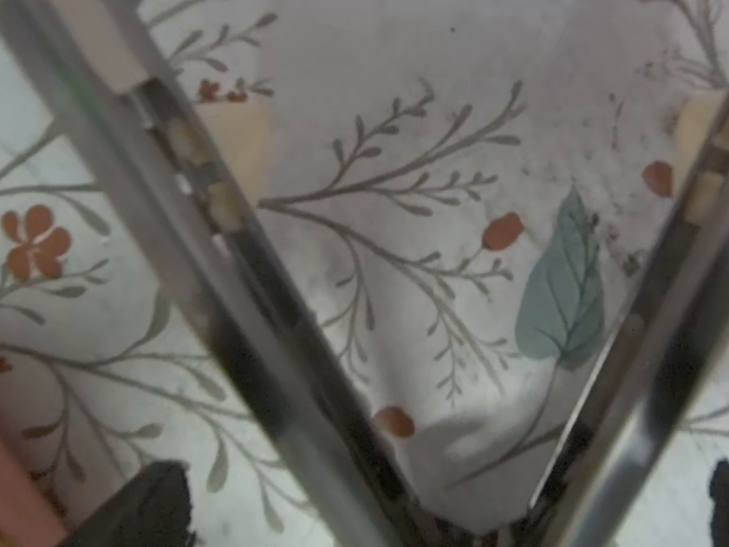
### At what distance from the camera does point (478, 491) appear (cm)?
12.8 cm.

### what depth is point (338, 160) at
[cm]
11.0 cm.

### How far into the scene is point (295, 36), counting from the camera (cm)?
10.4 cm.

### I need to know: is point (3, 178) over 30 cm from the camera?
No.

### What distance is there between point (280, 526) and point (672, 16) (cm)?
12.6 cm.

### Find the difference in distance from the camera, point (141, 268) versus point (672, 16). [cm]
3.9 cm.

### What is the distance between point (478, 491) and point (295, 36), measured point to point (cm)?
9.3 cm.

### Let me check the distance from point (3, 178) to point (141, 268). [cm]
3.2 cm.

